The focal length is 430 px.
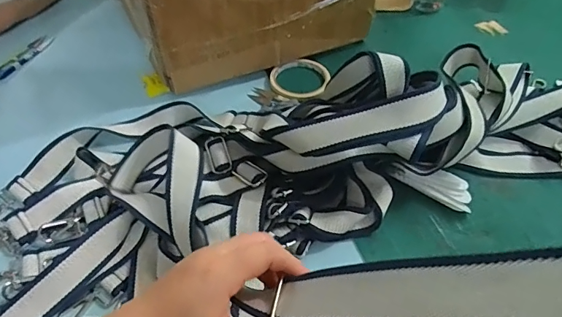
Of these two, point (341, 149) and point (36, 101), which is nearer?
point (341, 149)

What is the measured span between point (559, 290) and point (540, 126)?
48.4cm

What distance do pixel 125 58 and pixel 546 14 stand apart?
2.515 feet

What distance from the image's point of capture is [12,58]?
0.672 metres

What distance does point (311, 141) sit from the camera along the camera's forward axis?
444 mm

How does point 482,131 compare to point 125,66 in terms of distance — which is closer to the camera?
point 482,131

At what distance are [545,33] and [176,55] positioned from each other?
65.1cm

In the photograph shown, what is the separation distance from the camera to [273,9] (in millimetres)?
592

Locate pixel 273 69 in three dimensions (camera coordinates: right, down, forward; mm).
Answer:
(-12, -137, 663)

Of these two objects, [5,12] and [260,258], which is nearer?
[260,258]

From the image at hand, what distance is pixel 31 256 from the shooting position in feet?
1.491

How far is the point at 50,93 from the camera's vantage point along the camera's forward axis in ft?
2.078

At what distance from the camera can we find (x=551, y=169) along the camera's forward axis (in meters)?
0.537

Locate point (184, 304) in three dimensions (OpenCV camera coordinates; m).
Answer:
(-0.059, 0.090, 0.264)

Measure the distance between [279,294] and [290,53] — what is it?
43.8cm

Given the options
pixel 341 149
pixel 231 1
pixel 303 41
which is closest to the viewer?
pixel 341 149

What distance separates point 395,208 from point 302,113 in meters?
0.160

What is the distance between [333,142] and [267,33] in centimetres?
24.9

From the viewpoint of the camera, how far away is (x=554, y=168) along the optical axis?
537mm

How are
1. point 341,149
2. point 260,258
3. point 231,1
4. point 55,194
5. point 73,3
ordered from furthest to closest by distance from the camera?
point 73,3 > point 231,1 > point 55,194 > point 341,149 > point 260,258

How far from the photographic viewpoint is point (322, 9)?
62.6 centimetres

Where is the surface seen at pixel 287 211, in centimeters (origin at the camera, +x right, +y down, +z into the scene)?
(0.7, 5.6, 45.7)

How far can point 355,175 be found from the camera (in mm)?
491
